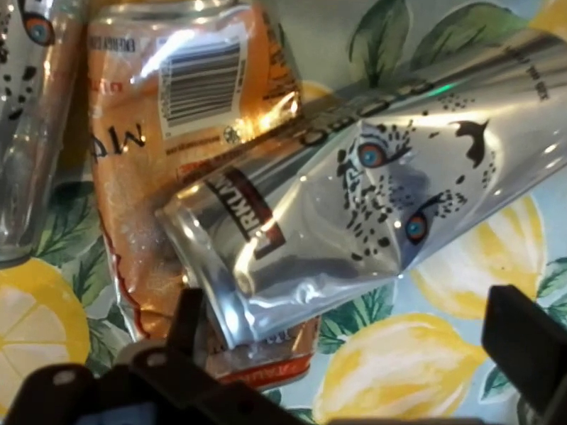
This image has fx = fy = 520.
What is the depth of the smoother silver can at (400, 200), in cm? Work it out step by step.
Physical size ≈ 5.7 cm
Endpoints: (353, 100), (427, 256)
Size in the image = √((427 − 353)² + (256 − 100)²) = 173 px
Distance from the camera = focal length × physical size / size in the image = 520 × 5.7 / 173 = 17.1 cm
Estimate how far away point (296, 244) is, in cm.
15.7
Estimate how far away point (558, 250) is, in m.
0.251
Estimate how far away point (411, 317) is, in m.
0.248
